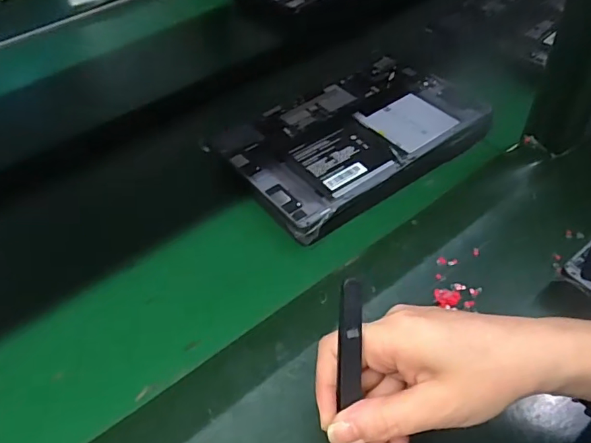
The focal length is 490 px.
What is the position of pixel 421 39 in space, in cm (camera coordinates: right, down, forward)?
(15.9, -22.7, 61.7)

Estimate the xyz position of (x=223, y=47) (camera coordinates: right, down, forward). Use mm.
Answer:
(-139, -340, 975)

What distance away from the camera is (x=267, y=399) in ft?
1.101

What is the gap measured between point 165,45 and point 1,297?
609 millimetres

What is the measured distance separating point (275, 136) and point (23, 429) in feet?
1.078

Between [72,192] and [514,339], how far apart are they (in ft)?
1.717

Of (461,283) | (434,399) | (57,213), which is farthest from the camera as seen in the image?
(57,213)

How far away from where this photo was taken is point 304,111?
0.532 meters

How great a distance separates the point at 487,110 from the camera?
0.499m

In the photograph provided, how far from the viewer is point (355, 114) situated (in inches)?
20.58

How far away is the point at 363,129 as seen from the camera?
0.505 metres

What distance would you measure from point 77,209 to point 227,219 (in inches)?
9.13

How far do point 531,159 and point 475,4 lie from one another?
0.290 m

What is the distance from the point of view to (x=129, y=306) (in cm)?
42.0

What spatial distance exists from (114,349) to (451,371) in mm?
282

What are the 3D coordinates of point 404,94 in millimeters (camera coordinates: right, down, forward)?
(120, -139, 540)

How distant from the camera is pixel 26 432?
0.350 metres

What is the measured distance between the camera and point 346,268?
1.320 ft

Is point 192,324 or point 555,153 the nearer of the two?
point 192,324

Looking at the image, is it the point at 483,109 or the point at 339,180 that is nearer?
the point at 339,180

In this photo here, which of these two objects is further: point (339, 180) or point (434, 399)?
point (339, 180)

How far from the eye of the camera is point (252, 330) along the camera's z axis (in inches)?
14.88

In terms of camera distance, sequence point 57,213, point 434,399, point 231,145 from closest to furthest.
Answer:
point 434,399
point 231,145
point 57,213
